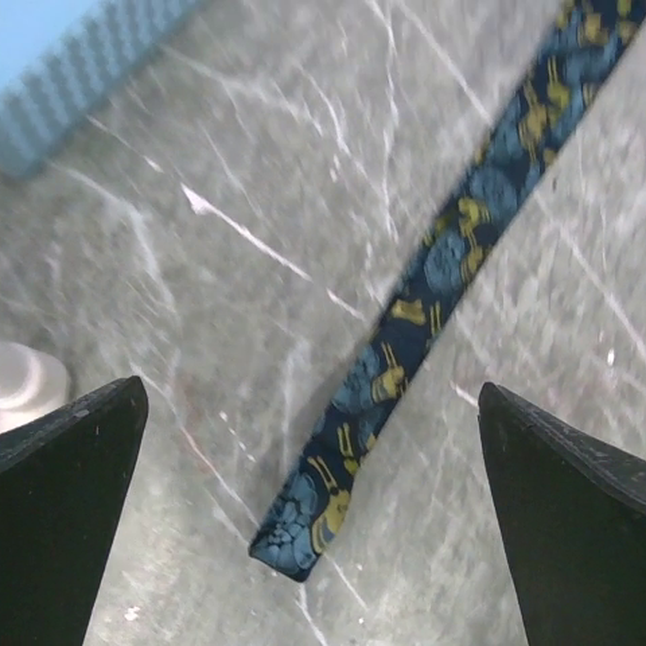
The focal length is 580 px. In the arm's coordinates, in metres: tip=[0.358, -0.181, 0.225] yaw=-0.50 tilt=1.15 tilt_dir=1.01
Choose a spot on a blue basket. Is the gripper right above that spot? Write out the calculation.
Blue basket: pixel (19, 81)
Going straight down, the gripper lands at: (270, 444)
Gap right in the picture ≈ -0.137 m
Gap up in the picture ≈ 0.169 m
Picture right, in the arm's axes = (cos(yaw), sin(yaw)) = (cos(-0.50), sin(-0.50)) = (0.878, -0.479)
Picture up, in the arm's axes = (-sin(yaw), cos(yaw)) = (0.479, 0.878)
Move = gap right × picture right + gap up × picture up = -0.137 × (0.878, -0.479) + 0.169 × (0.479, 0.878) = (-0.039, 0.214) m
Target = tip + move = (0.358, -0.181) + (-0.039, 0.214) = (0.319, 0.033) m
Distance to move = √((-0.039)² + 0.214²) = 0.218 m
Lined up (within 0.02 m)? 0.218 ≥ 0.02, so no
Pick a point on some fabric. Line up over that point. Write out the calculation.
Fabric: pixel (443, 249)
Going straight down, the gripper lands at: (270, 444)
Gap right in the picture ≈ 0.107 m
Gap up in the picture ≈ 0.127 m
Picture right, in the arm's axes = (cos(yaw), sin(yaw)) = (cos(-0.50), sin(-0.50)) = (0.878, -0.479)
Picture up, in the arm's axes = (-sin(yaw), cos(yaw)) = (0.479, 0.878)
Move = gap right × picture right + gap up × picture up = 0.107 × (0.878, -0.479) + 0.127 × (0.479, 0.878) = (0.155, 0.060) m
Target = tip + move = (0.358, -0.181) + (0.155, 0.060) = (0.513, -0.121) m
Distance to move = √(0.155² + 0.060²) = 0.166 m
Lined up before moving (within 0.02 m)? 0.166 ≥ 0.02, so no
